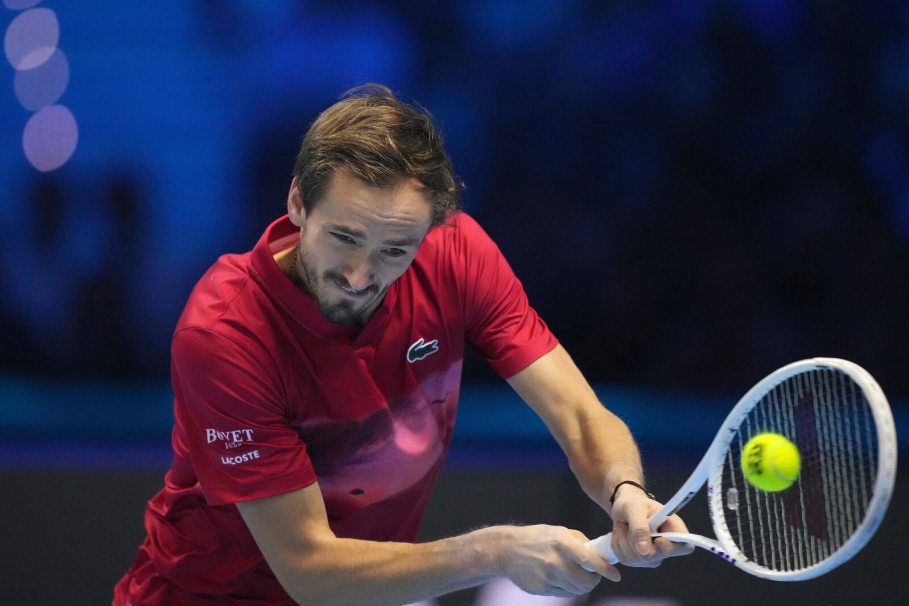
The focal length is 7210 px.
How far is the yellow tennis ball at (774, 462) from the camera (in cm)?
859.6
